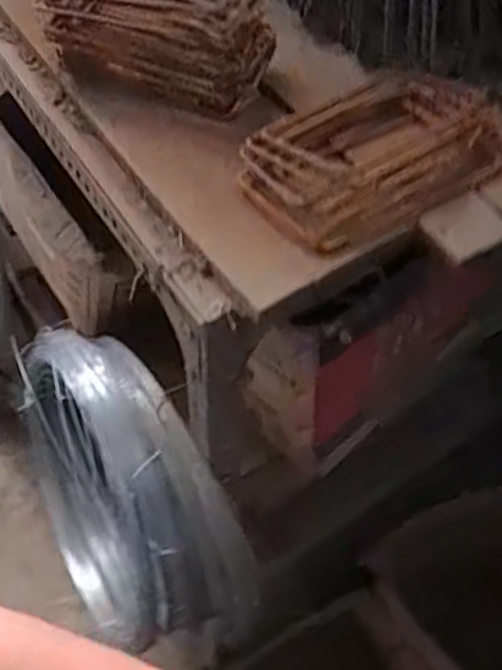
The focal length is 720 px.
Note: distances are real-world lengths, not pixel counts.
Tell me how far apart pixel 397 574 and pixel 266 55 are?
3.338 feet

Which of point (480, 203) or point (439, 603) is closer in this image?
point (480, 203)

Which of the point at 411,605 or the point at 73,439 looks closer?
the point at 73,439

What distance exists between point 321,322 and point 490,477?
81.9cm

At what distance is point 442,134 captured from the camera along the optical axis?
61.6 cm

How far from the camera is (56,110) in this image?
694 millimetres

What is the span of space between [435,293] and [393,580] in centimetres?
81.3

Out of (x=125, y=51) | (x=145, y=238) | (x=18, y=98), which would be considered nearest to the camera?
(x=145, y=238)

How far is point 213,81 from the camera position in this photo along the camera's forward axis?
663mm

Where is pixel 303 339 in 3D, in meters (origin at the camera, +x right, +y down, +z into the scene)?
(0.045, 0.003, 0.641)

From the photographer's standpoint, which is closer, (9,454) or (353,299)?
(353,299)

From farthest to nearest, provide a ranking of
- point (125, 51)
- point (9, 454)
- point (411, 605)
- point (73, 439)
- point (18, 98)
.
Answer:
point (9, 454), point (411, 605), point (73, 439), point (18, 98), point (125, 51)

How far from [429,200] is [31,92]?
1.356ft

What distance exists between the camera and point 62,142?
26.41 inches

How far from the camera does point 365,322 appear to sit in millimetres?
653

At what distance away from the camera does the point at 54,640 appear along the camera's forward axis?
35.2 centimetres

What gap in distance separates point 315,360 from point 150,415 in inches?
7.49

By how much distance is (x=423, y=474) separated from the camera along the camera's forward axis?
4.353ft

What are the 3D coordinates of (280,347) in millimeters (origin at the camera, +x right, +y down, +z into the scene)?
(25, 9, 641)

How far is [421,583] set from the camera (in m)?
1.395

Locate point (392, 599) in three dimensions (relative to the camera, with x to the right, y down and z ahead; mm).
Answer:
(237, 447, 1346)

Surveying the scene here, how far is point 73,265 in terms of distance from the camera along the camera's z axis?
0.806m

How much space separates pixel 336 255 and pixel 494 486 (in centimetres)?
89.7
